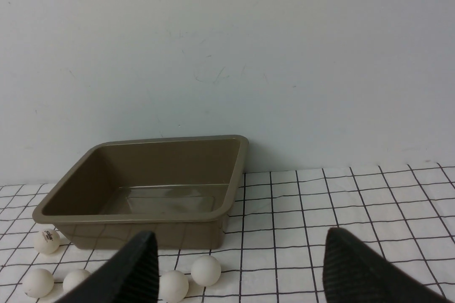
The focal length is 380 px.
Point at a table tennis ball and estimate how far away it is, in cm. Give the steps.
Location: (207, 266)
Opposite edges: (195, 281), (217, 260)
Size in the image = sqrt((217 - 195)^2 + (281 - 260)^2) = 30 px
Physical size: about 3.9 cm
Depth = focal length * physical size / size in the image = 380 * 3.9 / 30 = 49.4 cm
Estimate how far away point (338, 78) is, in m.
0.615
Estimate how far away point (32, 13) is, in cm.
62.3
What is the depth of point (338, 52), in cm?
59.2
